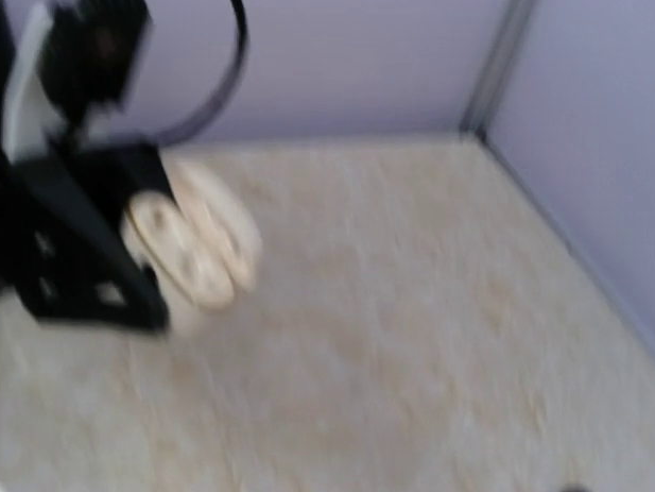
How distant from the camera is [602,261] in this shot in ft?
2.327

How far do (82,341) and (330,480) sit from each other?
253 millimetres

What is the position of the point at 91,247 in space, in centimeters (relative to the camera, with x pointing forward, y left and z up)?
(19.5, 8.9, 0.0)

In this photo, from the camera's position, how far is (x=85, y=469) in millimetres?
385

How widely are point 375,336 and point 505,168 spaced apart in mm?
453

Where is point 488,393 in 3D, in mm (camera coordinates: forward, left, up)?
(524, -163, -148)

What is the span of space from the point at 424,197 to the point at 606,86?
0.292 meters

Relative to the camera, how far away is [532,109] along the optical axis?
31.43 inches

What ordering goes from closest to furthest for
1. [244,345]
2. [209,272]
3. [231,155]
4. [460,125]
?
[209,272], [244,345], [231,155], [460,125]

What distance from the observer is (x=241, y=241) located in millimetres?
196

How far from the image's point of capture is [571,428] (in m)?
0.511

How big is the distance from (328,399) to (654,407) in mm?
384

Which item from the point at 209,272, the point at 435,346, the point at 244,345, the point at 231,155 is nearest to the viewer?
the point at 209,272

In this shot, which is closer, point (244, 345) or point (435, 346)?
point (244, 345)

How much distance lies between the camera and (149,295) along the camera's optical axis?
191mm

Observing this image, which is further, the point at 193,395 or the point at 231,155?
the point at 231,155

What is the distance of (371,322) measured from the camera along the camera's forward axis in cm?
55.7

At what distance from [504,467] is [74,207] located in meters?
0.435

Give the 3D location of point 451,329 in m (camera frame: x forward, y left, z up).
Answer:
(0.574, -0.134, -0.090)

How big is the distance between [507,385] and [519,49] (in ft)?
1.766

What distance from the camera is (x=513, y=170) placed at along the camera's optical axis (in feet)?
2.800

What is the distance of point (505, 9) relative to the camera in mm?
773

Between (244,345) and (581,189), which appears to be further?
(581,189)
